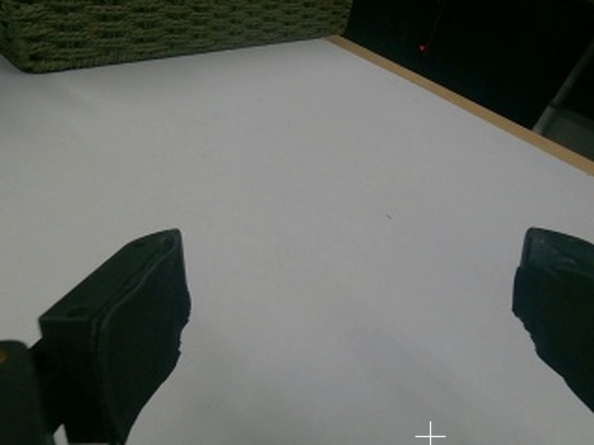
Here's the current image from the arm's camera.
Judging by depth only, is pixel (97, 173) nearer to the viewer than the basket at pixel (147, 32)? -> yep
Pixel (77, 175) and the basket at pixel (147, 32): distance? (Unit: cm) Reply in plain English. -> approx 17.3 cm
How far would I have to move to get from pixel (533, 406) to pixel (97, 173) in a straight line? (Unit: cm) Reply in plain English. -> Approximately 24.5 cm.
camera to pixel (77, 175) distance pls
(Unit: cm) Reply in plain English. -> About 22.3 cm.
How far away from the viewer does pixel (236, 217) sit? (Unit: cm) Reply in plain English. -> The camera is 22.3 cm from pixel (236, 217).
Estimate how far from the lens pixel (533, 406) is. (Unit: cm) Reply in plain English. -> Close to 16.9 cm.
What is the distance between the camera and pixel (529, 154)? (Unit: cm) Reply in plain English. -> About 36.6 cm from the camera.
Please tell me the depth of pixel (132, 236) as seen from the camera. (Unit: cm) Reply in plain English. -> The camera is 19.8 cm from pixel (132, 236).
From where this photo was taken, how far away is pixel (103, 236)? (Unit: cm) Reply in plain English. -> It's 19.4 cm away.
